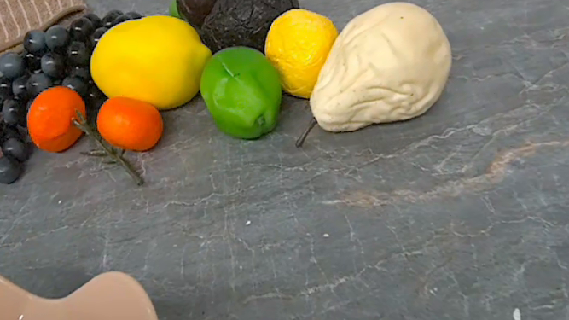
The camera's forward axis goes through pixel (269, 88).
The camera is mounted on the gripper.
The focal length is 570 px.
Question: Suppose the camera sits at the origin with axes x right, y up, z backward. Where, in meters, is the lemon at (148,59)?
Answer: (-0.075, 0.023, -0.395)

Question: Suppose the camera sits at the origin with axes x right, y up, z backward. Where, in meters, is the green lime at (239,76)?
Answer: (-0.012, 0.011, -0.360)

